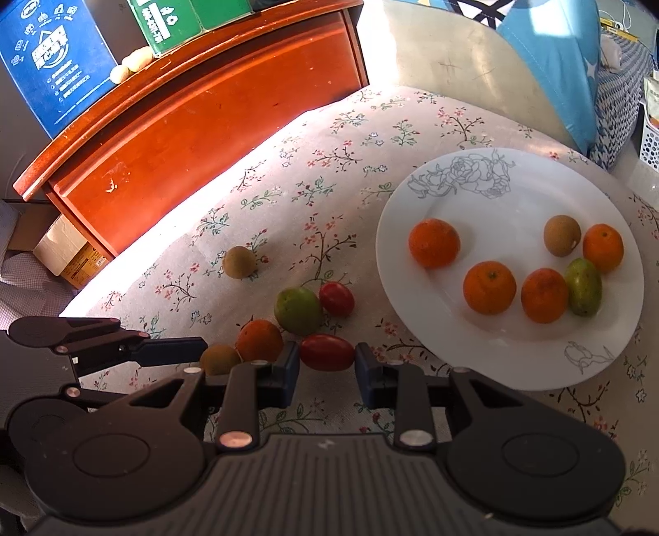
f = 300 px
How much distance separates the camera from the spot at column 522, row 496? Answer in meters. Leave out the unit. 0.034
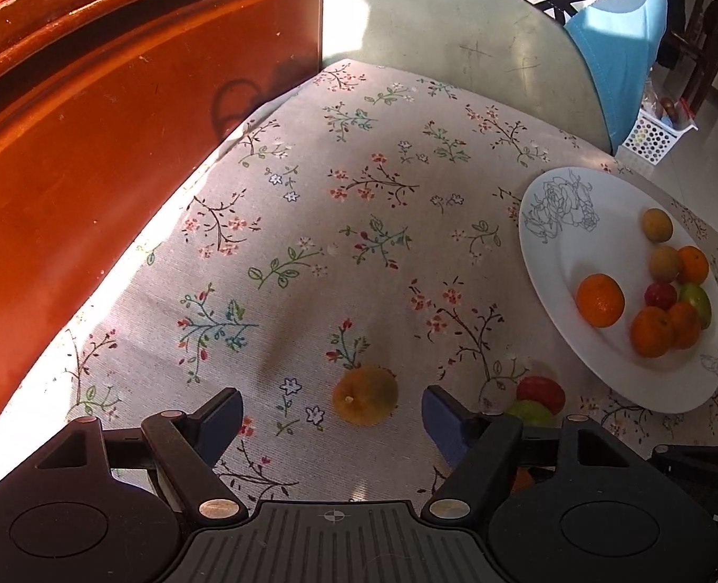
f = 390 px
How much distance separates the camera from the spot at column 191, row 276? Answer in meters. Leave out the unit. 0.210
